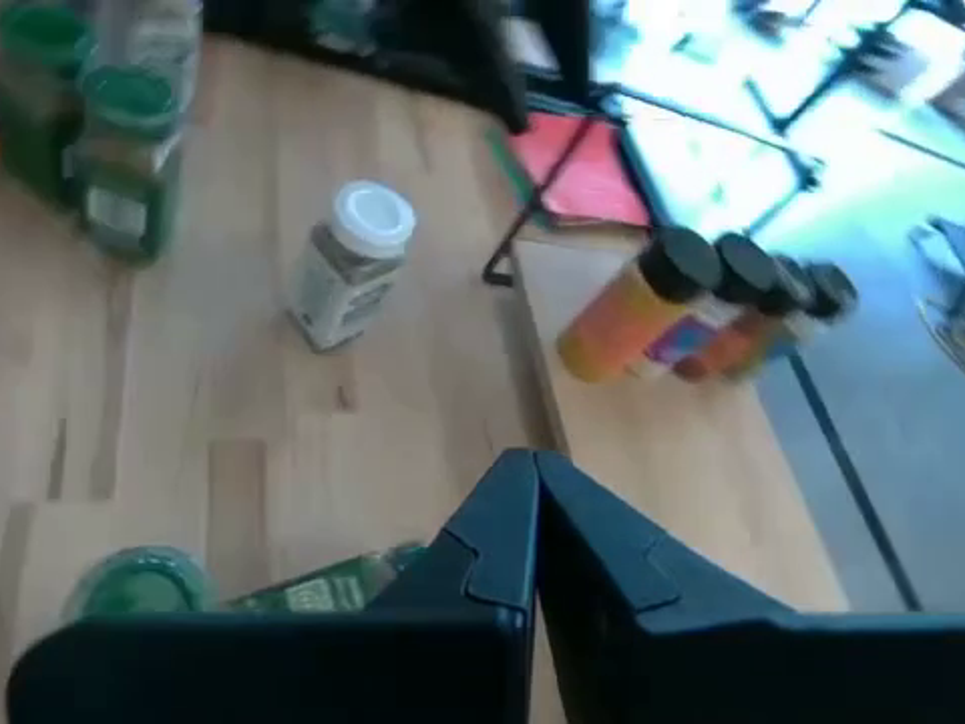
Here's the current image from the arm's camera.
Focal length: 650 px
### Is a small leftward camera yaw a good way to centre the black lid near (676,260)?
No.

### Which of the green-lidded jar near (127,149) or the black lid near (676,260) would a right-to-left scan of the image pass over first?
The black lid.

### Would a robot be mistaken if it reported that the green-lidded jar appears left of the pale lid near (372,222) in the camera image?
No.

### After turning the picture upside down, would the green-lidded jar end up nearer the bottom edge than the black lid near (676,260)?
Yes.

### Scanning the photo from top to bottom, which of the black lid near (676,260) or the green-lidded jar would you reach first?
The green-lidded jar.

